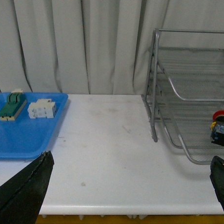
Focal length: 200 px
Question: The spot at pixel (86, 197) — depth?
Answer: approximately 375 millimetres

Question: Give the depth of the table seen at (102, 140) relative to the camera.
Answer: approximately 530 millimetres

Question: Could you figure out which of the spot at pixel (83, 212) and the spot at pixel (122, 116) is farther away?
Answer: the spot at pixel (122, 116)

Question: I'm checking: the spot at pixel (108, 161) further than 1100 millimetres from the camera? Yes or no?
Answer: no

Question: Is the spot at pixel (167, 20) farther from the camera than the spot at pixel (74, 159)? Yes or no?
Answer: yes

